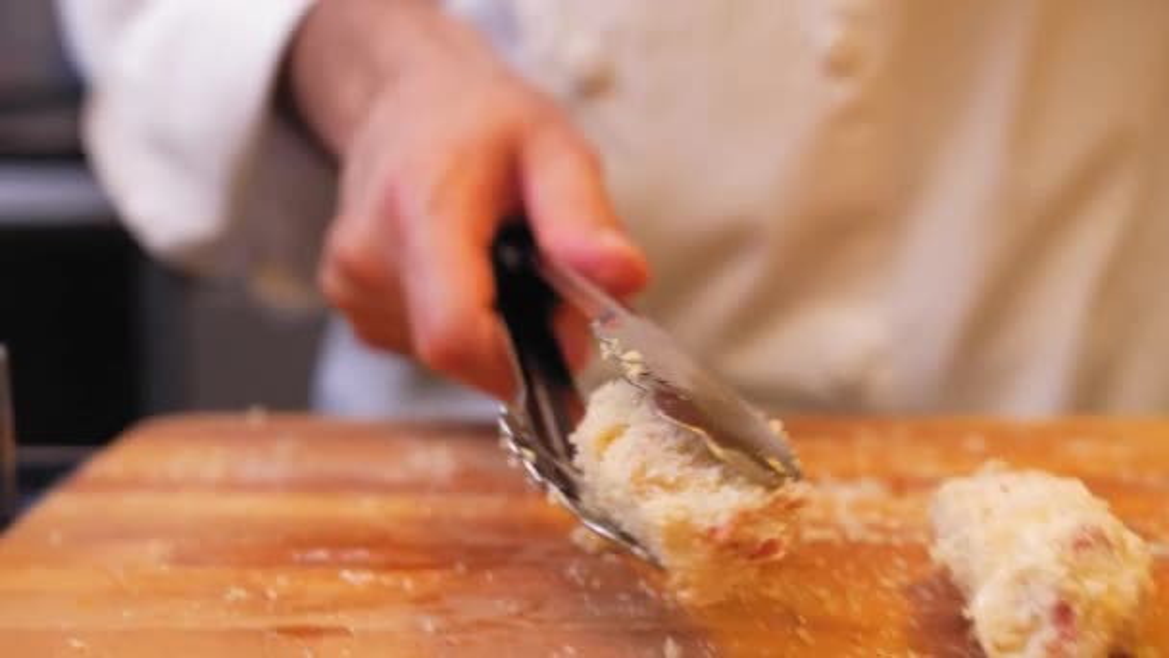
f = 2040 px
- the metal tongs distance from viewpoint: 68.9 centimeters
